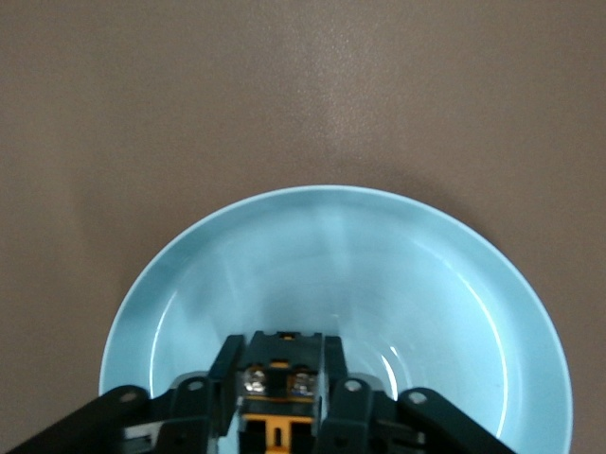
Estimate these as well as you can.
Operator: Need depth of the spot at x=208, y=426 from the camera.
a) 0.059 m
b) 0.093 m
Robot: b)
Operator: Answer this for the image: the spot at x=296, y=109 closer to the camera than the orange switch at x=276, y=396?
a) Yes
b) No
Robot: b)
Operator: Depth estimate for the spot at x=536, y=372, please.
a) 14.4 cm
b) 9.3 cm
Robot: a)
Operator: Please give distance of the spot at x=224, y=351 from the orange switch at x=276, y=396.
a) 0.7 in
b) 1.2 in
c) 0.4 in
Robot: b)
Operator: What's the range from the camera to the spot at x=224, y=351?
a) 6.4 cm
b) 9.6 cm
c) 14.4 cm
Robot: c)
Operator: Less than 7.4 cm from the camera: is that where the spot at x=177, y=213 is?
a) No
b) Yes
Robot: a)
